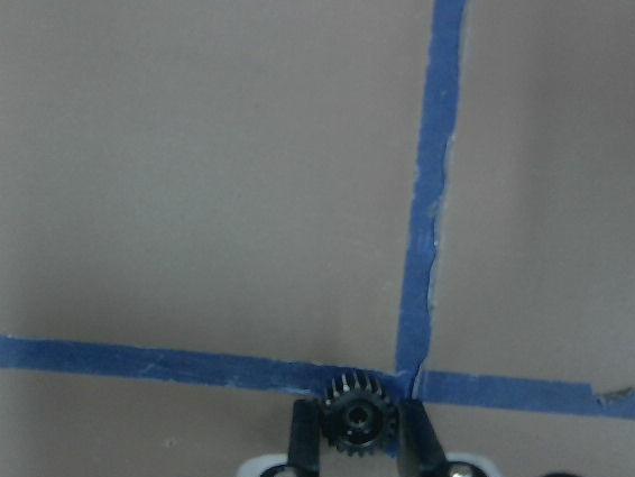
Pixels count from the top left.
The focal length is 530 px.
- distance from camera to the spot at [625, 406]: 158mm.
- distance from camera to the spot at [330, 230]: 151mm.
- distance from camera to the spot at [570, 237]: 150mm.
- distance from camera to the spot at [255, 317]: 156mm.
